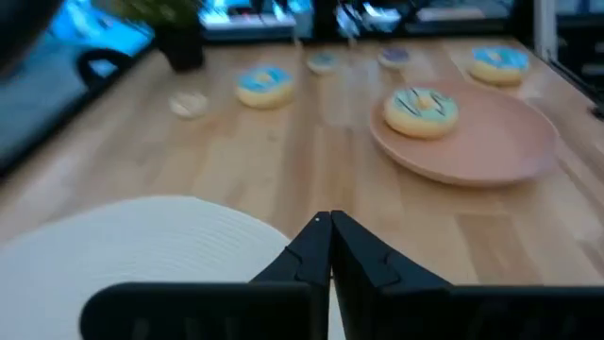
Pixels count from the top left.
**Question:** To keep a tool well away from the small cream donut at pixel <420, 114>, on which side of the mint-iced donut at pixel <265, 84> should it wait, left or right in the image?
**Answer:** left

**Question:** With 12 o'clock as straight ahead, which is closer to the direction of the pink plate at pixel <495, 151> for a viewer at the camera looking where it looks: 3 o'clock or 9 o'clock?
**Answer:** 3 o'clock

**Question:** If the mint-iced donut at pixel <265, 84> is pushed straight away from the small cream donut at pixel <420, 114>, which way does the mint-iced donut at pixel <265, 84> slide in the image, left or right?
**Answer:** left

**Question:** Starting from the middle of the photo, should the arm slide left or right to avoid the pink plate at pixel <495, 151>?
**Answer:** left

